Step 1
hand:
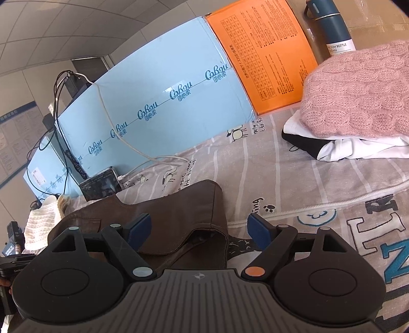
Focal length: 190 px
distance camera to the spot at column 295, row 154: 21.8 cm
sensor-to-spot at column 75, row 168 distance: 51.5 cm
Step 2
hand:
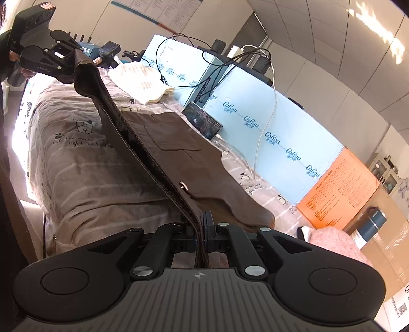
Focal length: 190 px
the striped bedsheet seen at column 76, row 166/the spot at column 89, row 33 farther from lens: the spot at column 89, row 33
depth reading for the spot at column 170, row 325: 3.5 cm
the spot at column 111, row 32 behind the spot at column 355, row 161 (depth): 109.2 cm
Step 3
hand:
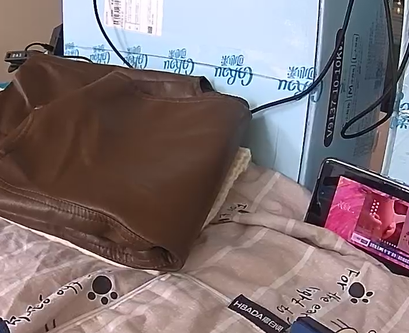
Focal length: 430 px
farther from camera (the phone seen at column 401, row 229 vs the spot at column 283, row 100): the spot at column 283, row 100
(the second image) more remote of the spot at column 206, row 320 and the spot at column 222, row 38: the spot at column 222, row 38
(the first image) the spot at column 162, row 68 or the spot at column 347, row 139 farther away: the spot at column 162, row 68
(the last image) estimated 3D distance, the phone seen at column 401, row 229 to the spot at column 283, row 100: 15.7 cm
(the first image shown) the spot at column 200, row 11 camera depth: 280.0 cm
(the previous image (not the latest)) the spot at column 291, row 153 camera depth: 54.8 cm
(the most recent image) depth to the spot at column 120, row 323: 25.3 cm
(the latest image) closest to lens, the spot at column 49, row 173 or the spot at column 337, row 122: the spot at column 49, row 173
